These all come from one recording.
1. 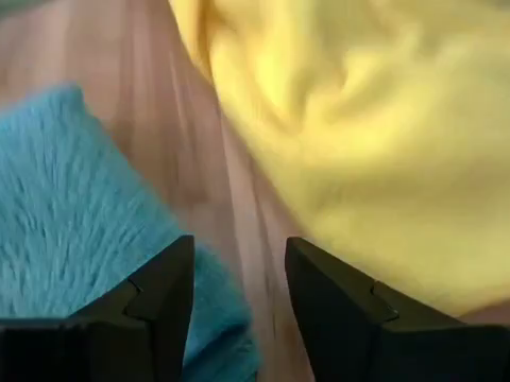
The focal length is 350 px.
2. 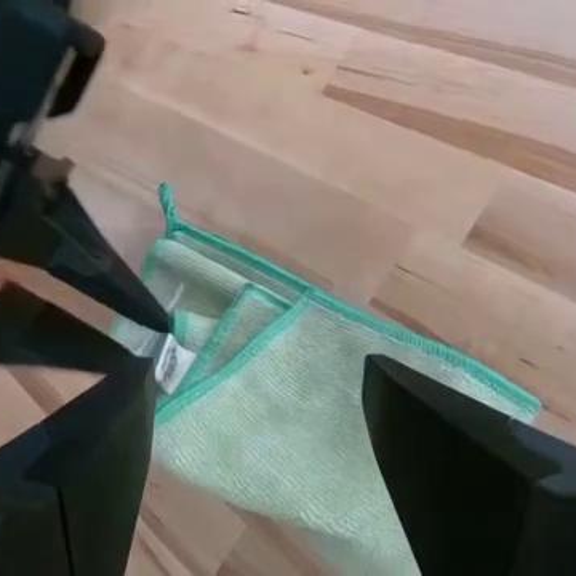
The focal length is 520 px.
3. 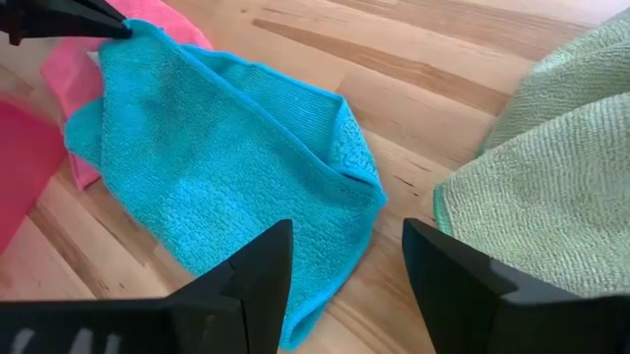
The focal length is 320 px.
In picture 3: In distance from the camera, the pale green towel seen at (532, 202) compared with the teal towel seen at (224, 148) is closer.
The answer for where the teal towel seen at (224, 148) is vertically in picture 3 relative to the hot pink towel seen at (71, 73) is down.
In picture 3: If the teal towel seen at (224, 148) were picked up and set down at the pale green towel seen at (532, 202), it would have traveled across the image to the right.
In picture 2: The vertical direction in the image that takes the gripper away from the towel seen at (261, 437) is up.
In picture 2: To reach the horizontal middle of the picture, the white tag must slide right.
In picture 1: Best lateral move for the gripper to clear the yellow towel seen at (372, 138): left.
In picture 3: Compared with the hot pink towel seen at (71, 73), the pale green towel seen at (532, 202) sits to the right in the photo.
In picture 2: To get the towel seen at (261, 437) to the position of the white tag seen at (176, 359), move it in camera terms 5 centimetres to the left, 4 centimetres up and 3 centimetres forward.
